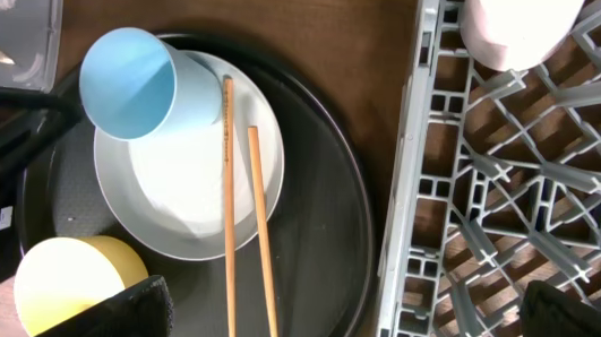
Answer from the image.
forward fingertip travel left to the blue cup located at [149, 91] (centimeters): 22.6
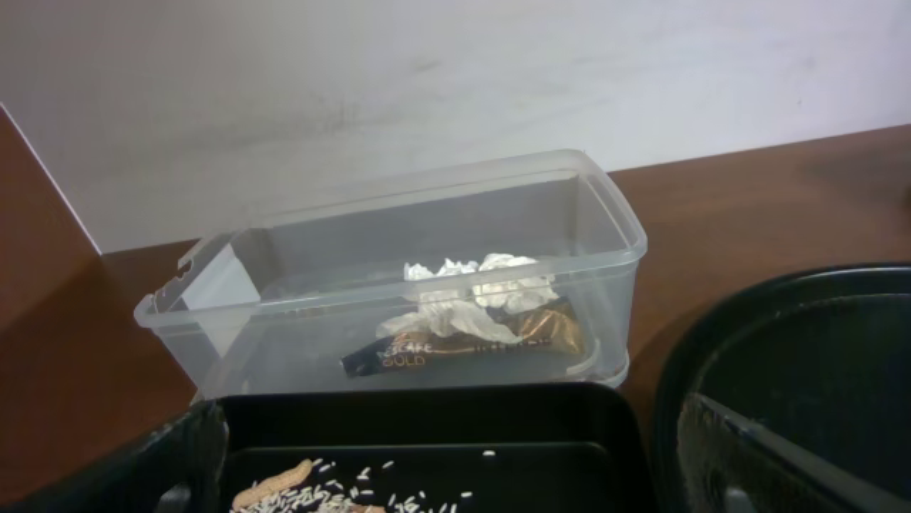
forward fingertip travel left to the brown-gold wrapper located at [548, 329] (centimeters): 18.2
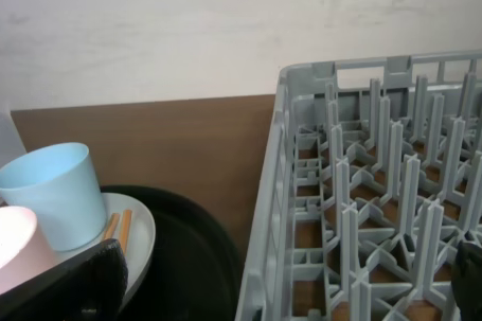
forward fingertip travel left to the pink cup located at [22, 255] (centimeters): 9.6
